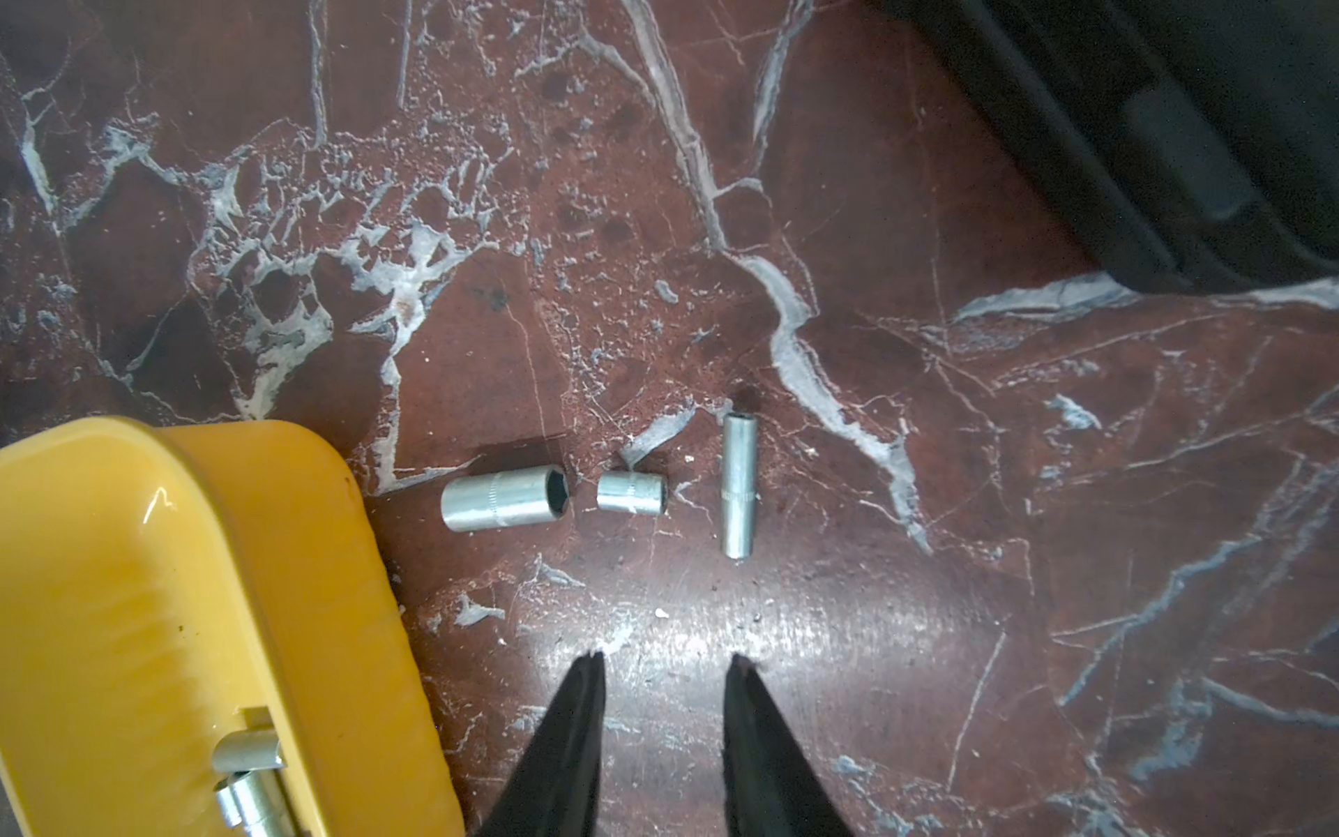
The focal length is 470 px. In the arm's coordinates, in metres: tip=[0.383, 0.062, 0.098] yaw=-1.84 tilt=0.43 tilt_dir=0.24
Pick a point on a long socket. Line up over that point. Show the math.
Long socket: pixel (741, 425)
Where the gripper would land: (711, 532)
Error right in the image ≈ 0.011 m
Error up in the image ≈ 0.040 m
Image right, in the arm's axes = (cos(yaw), sin(yaw)) = (cos(-1.84), sin(-1.84)) = (-0.266, -0.964)
Image up, in the arm's axes = (-sin(yaw), cos(yaw)) = (0.964, -0.266)
Move = error right × image right + error up × image up = 0.011 × (-0.266, -0.964) + 0.040 × (0.964, -0.266) = (0.036, -0.021) m
New position = tip + move = (0.383, 0.062) + (0.036, -0.021) = (0.419, 0.041) m
Length of the move = √(0.036² + (-0.021)²) = 0.042 m
Already lined up (within 0.02 m)? 0.042 ≥ 0.02, so no
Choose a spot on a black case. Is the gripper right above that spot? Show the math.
Black case: pixel (1164, 109)
Where the gripper would land: (711, 532)
Error right in the image ≈ 0.091 m
Error up in the image ≈ 0.105 m
Image right, in the arm's axes = (cos(yaw), sin(yaw)) = (cos(-1.84), sin(-1.84)) = (-0.266, -0.964)
Image up, in the arm's axes = (-sin(yaw), cos(yaw)) = (0.964, -0.266)
Move = error right × image right + error up × image up = 0.091 × (-0.266, -0.964) + 0.105 × (0.964, -0.266) = (0.077, -0.116) m
New position = tip + move = (0.383, 0.062) + (0.077, -0.116) = (0.460, -0.054) m
Length of the move = √(0.077² + (-0.116)²) = 0.139 m
Lined up (within 0.02 m)? 0.139 ≥ 0.02, so no
